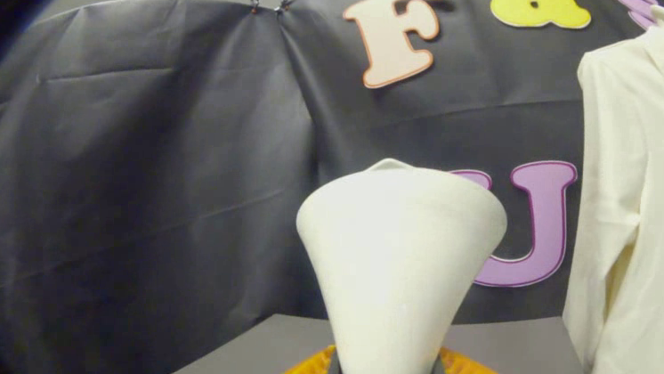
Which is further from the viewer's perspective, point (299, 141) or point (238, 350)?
point (299, 141)

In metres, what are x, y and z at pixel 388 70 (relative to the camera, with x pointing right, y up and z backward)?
(0.108, 0.291, -0.579)

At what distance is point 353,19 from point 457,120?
40.8 centimetres

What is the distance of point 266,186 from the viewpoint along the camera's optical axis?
23.31 inches

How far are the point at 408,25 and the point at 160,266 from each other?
0.748 m

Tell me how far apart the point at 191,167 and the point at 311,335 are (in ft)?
1.353

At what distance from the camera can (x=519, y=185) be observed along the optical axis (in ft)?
1.468

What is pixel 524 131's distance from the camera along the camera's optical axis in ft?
1.463

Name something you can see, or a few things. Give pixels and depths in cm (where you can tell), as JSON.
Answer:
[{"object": "grey counter", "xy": [242, 362], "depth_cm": 33.6}, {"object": "garment steamer", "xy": [398, 282]}, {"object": "black cloth wall", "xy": [153, 175], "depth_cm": 48.6}]

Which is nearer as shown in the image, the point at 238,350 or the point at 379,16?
the point at 238,350

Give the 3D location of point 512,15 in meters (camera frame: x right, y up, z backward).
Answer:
(0.344, 0.445, -0.431)

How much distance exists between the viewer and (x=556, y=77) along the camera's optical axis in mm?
400

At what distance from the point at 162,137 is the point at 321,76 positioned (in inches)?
15.57

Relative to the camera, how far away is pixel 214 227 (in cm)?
52.6

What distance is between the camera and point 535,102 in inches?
16.92

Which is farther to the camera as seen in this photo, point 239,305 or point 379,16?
point 379,16

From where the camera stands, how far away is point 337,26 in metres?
0.648

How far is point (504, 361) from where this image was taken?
0.223 meters
